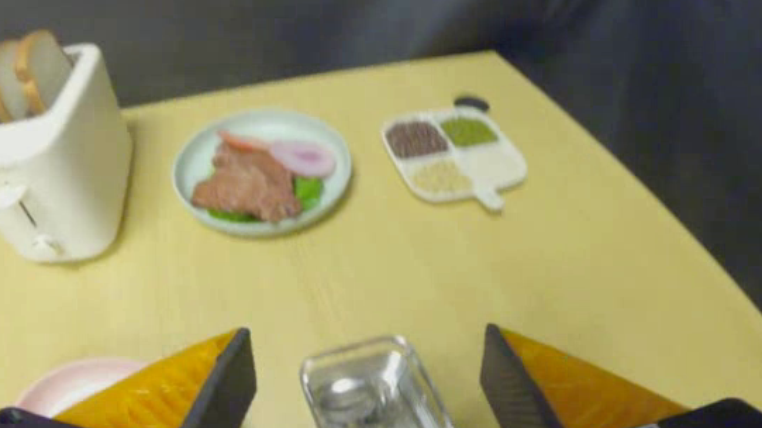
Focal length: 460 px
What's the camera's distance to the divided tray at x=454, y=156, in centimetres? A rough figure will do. 58 centimetres.
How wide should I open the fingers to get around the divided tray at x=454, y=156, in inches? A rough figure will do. Best guess: 7 inches.
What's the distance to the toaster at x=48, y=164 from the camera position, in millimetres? I'd estimate 317 millimetres.
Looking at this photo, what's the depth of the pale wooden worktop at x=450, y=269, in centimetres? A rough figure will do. I'd say 45 centimetres.
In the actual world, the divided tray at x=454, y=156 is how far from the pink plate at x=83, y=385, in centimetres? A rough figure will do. ~50 centimetres
